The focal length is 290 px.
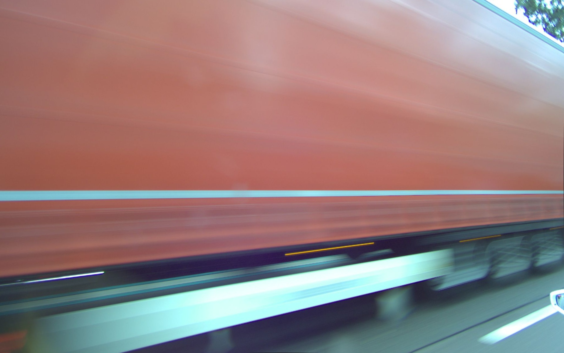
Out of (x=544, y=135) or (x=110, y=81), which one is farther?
(x=544, y=135)

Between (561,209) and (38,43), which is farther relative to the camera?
(561,209)

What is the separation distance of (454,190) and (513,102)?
2.16 m

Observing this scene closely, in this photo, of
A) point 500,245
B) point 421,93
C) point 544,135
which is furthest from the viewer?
point 544,135

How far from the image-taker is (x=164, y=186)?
1909 mm

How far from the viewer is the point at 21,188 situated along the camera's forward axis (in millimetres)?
1501

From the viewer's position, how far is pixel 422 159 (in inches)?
131

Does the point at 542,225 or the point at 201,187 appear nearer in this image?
the point at 201,187

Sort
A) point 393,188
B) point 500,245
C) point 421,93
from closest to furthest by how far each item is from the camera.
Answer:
point 393,188 → point 421,93 → point 500,245

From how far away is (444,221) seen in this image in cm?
346

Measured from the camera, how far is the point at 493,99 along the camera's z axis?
4.17m

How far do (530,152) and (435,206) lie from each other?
2.71m

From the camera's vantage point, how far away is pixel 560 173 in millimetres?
5285

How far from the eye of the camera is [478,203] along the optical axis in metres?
3.91

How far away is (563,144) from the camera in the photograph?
5.42 meters

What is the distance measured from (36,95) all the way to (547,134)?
6931 mm

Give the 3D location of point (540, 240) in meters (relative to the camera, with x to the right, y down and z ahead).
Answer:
(4.38, 1.02, 4.94)

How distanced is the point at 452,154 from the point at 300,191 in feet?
7.63

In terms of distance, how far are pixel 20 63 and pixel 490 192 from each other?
498 cm

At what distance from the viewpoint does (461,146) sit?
3.73m

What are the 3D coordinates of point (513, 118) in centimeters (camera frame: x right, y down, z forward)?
(355, -90, 448)

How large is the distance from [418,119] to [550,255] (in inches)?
159

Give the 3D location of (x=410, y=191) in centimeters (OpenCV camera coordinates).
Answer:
(137, 14, 313)
